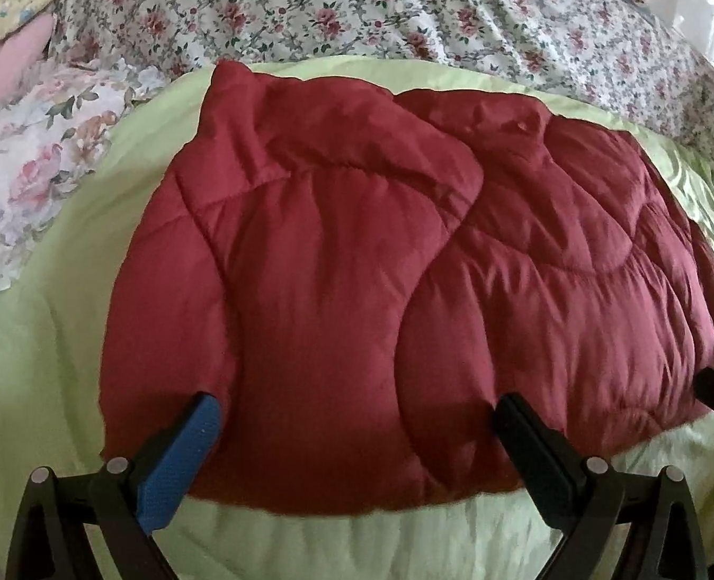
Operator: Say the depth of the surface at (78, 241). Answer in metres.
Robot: Approximately 0.251 metres
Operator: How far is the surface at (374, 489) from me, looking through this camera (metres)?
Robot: Approximately 0.105 metres
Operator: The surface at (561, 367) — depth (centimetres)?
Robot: Approximately 11.4 centimetres
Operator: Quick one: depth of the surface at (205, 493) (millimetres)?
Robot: Approximately 110 millimetres
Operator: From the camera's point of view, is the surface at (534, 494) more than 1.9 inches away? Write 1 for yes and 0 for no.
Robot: 1
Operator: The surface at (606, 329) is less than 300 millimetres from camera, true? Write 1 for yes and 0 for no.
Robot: 1
